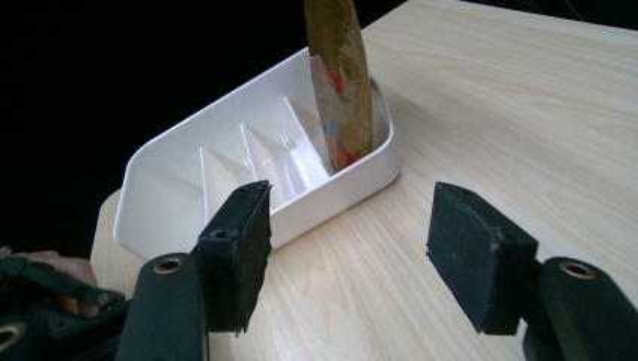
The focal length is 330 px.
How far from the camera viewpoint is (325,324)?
23.2 centimetres

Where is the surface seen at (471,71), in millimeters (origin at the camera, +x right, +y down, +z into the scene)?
(162, -115, 343)

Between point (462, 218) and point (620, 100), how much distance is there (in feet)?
0.868

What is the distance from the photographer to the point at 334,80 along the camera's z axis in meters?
0.242

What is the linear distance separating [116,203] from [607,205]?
56.4cm

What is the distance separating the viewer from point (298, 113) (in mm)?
354

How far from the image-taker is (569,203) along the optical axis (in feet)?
0.702

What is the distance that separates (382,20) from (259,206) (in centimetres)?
51.2

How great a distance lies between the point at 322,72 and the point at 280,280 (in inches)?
6.82

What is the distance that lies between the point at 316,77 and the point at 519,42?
0.231 meters

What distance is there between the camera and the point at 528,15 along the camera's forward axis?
0.364 m

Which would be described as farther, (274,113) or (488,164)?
(274,113)

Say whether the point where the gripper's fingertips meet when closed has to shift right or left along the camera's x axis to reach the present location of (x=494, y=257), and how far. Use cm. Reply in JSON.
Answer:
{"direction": "right", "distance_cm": 2.9}

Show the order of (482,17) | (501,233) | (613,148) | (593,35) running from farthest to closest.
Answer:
(482,17), (593,35), (613,148), (501,233)

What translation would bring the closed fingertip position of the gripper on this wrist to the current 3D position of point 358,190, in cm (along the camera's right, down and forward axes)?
(2.4, 0.2, 15.8)

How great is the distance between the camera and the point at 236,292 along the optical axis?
2.85 inches

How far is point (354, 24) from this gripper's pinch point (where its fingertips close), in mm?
133

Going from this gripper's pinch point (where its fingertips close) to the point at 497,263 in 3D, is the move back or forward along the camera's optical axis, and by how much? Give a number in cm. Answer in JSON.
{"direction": "back", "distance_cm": 4.3}

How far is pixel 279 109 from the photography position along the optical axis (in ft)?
1.143

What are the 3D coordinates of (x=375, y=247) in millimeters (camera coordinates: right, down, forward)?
(44, 52, 255)

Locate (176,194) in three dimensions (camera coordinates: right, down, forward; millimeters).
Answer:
(-154, 16, 356)

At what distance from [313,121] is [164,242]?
0.639ft

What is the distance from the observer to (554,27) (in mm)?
334

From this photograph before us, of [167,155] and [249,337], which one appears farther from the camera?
[167,155]

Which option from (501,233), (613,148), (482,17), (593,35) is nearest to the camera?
(501,233)

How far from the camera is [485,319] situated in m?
0.074

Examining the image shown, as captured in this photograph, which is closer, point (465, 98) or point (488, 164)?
point (488, 164)
